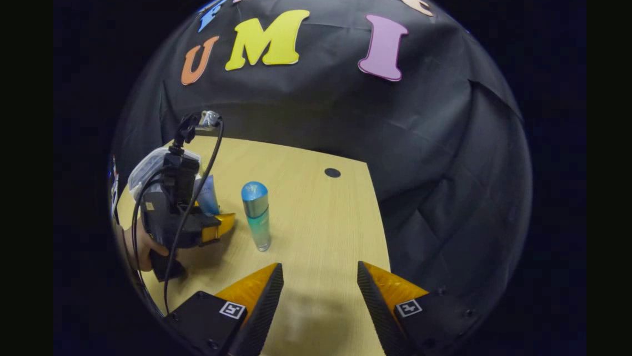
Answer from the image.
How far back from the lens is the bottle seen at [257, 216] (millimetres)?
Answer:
255mm
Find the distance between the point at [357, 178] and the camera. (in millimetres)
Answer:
643mm
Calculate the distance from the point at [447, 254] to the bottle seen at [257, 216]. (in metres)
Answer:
0.807m
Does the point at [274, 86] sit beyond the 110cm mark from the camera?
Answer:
No
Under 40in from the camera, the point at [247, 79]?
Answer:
Yes
